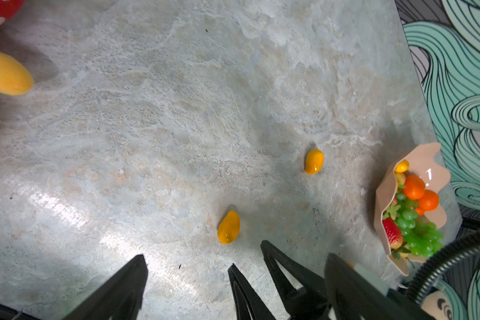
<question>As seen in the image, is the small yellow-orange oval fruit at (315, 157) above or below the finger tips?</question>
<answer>The small yellow-orange oval fruit at (315, 157) appears above the finger tips in the image.</answer>
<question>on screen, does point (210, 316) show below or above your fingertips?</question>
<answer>Point (210, 316) appears below the fingertips in the photo.</answer>
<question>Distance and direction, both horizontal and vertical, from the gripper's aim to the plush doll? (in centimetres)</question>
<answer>Along its own axes, the gripper should go toward the plush doll by 16.3 cm to the left and 6.9 cm up.</answer>
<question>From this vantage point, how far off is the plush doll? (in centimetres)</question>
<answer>The plush doll is at a depth of 14.1 cm.</answer>
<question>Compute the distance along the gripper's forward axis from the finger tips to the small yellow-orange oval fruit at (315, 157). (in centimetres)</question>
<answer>Along where the gripper points, the separation between its tips and the small yellow-orange oval fruit at (315, 157) is 20.6 cm.</answer>
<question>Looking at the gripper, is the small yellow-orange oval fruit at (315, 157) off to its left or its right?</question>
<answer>The side of the gripper that the small yellow-orange oval fruit at (315, 157) is on is the right.</answer>
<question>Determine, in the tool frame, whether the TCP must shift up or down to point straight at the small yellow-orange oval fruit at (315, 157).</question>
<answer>In the end effector's frame, the vertical direction toward the small yellow-orange oval fruit at (315, 157) is down.</answer>
